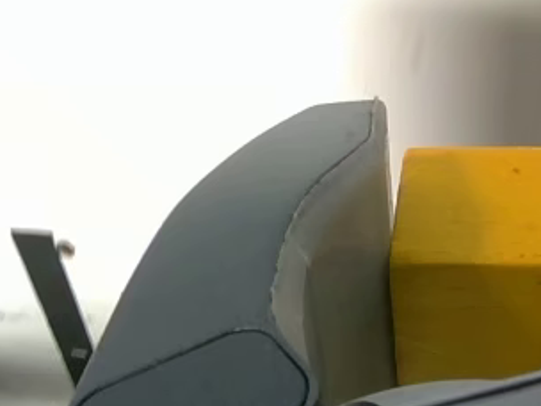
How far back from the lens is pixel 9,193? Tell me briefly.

The camera sees pixel 9,193 at a depth of 0.322 m.

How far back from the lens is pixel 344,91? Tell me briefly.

The camera sees pixel 344,91 at a depth of 0.254 m.

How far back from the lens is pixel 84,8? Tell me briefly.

The camera sees pixel 84,8 at a depth of 0.258 m.

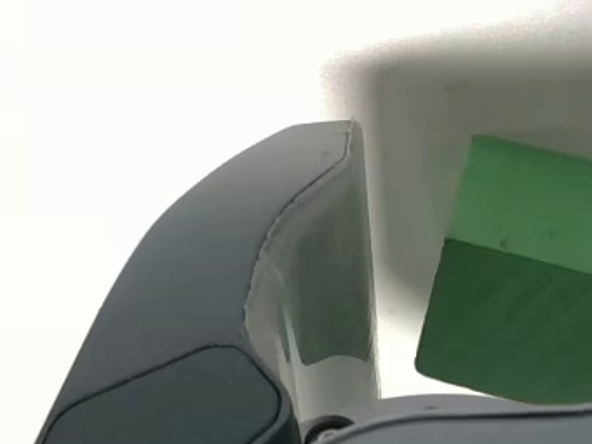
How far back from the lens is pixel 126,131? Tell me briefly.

The camera sees pixel 126,131 at a depth of 0.188 m.

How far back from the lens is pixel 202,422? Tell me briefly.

The camera sees pixel 202,422 at a depth of 0.069 m.

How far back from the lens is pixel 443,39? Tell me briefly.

The camera sees pixel 443,39 at a depth of 0.142 m.

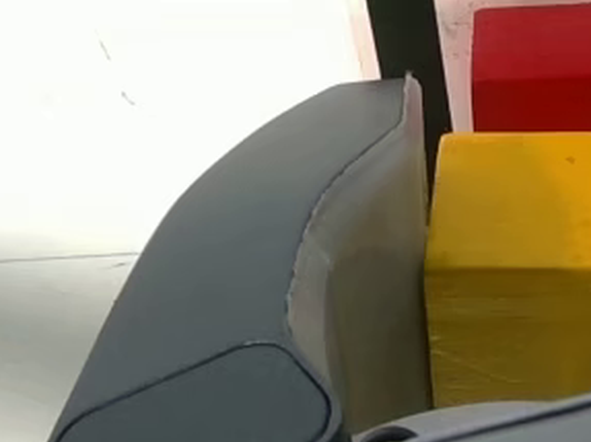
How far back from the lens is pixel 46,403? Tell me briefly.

The camera sees pixel 46,403 at a depth of 0.356 m.

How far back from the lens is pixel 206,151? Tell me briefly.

The camera sees pixel 206,151 at a depth of 0.254 m.

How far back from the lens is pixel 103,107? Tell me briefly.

The camera sees pixel 103,107 at a depth of 0.251 m.

